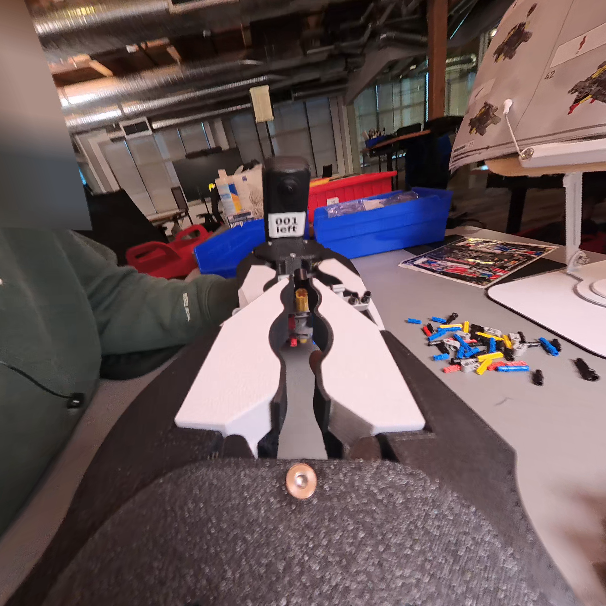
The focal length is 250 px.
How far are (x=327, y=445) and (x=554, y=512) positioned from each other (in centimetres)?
13.5

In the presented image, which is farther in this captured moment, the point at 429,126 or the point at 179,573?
the point at 429,126

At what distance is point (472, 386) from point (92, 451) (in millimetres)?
362

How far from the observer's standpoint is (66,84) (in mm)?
4234

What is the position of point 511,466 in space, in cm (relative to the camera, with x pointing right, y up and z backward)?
(13.5, -10.6, -16.5)

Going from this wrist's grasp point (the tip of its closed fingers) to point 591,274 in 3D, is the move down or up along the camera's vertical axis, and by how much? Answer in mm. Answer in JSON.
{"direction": "up", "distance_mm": 23}

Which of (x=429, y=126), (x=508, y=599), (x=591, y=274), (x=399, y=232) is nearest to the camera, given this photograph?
(x=508, y=599)

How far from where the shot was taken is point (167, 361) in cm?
36.6

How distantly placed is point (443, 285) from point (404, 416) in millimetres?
385

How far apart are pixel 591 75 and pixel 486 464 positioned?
380mm

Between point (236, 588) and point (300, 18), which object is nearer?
point (236, 588)

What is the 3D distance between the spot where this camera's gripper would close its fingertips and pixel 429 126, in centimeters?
365.4

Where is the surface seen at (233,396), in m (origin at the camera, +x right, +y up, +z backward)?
(-0.019, -0.026, -0.070)

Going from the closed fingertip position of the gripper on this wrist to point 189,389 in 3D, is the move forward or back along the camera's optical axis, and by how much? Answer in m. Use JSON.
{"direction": "back", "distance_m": 0.081}

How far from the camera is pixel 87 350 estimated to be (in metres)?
0.31

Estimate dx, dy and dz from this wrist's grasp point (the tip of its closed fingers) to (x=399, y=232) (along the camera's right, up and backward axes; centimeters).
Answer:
(21.1, 14.0, -40.1)

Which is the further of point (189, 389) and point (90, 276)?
point (90, 276)

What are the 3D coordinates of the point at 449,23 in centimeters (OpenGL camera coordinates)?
(227.3, 434.2, -395.0)

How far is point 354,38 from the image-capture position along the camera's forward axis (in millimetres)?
4419

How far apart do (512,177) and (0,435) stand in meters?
2.48

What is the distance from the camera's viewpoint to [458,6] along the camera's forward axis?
3.44 meters

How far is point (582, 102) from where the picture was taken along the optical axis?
24.0 cm

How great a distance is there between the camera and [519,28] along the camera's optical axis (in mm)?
315

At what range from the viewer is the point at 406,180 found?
149.17 inches

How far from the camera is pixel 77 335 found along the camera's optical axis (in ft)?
0.98

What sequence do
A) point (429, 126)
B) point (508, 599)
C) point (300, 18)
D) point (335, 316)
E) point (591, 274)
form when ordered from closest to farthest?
1. point (508, 599)
2. point (335, 316)
3. point (591, 274)
4. point (429, 126)
5. point (300, 18)

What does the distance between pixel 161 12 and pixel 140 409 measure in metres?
4.21
